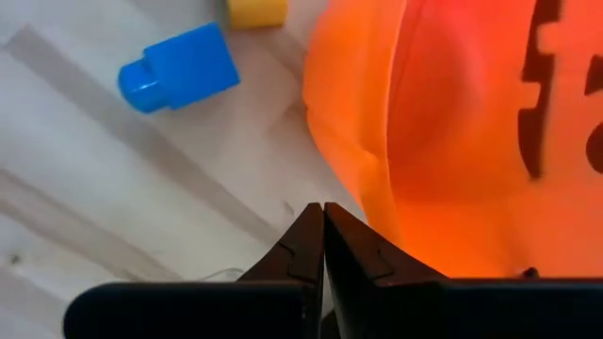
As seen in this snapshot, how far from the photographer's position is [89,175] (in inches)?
7.31

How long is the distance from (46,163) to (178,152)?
0.244 feet

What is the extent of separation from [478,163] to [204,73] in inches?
7.76

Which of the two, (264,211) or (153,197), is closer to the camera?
(153,197)

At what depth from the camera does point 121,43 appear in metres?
0.169

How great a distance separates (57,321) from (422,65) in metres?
0.307

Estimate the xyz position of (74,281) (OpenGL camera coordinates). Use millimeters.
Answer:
(-150, -76, -203)

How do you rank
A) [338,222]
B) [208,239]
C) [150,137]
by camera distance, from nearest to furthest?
[338,222]
[150,137]
[208,239]

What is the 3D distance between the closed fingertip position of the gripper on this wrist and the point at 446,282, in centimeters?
7.4

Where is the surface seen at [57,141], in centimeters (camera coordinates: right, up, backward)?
(-14.1, 1.5, -17.6)

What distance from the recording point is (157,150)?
190 millimetres

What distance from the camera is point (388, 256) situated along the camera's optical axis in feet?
0.219

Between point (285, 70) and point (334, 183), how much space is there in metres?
0.087

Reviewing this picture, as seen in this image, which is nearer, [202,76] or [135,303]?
[135,303]

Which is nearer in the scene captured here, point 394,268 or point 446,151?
point 394,268

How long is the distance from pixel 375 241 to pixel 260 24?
5.87 inches

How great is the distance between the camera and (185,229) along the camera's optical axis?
21.0cm

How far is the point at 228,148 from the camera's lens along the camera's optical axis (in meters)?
0.200

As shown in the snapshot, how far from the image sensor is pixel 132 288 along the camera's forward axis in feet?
0.115

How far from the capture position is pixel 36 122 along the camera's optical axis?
0.171 m

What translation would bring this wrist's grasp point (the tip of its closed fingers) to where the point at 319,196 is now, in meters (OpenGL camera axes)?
(0.005, -0.002, -0.116)

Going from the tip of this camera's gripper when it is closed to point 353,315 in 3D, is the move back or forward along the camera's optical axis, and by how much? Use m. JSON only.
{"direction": "back", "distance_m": 0.037}

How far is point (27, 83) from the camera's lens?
16.5cm

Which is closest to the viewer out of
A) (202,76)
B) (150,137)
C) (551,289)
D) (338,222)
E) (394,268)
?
(551,289)

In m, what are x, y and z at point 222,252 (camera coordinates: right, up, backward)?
(-0.055, -0.062, -0.221)

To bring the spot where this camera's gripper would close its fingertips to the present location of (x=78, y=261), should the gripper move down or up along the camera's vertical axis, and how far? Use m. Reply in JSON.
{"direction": "down", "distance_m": 0.043}

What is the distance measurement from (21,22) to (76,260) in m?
0.142
